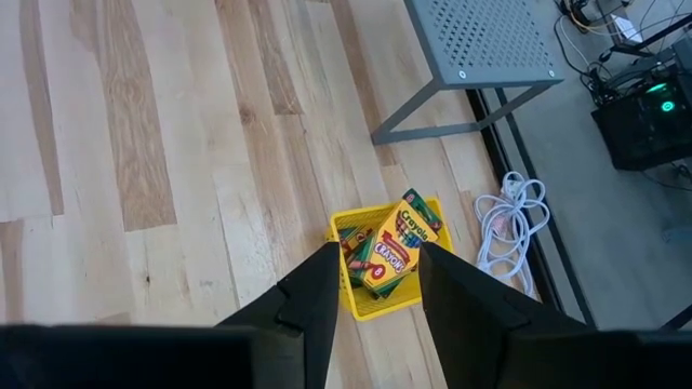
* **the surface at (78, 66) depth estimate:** 35.7 centimetres.
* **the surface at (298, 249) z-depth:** 40.4 centimetres.
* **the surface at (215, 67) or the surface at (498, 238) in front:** The surface at (215, 67).
